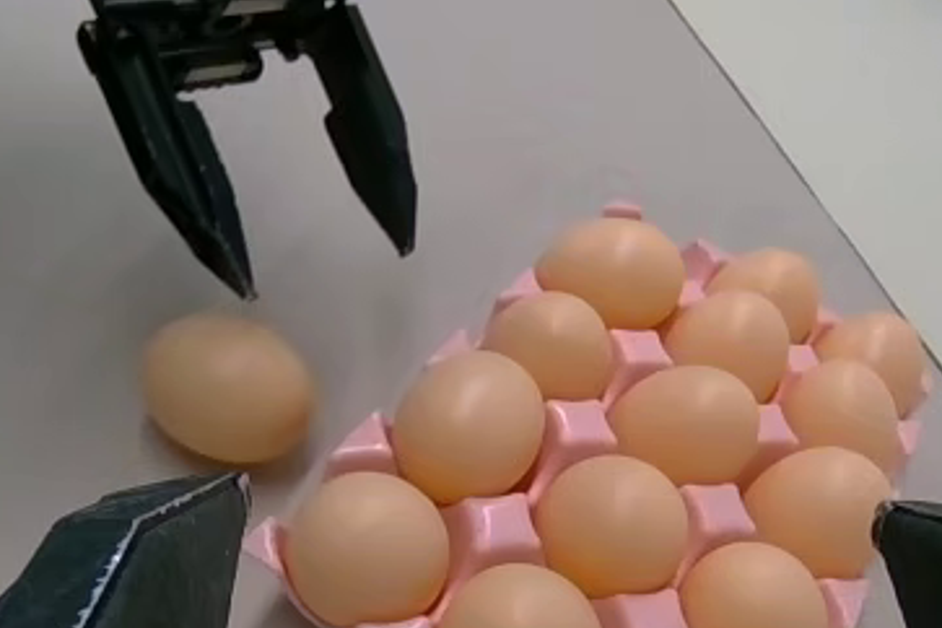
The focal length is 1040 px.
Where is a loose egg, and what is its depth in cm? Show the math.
Pixel: (229, 387)
Edge pixels: (144, 390), (315, 390)
Apparent span = 315 − 144 = 171 px
Physical span ≈ 4.6 cm
Depth = focal length × physical span / apparent span = 1040 × 4.6 / 171 = 28.0 cm
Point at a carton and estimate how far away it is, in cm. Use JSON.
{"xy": [551, 424], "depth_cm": 28.9}
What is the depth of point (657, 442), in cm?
29.0
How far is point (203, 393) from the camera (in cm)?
27.5
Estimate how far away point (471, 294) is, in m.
0.375
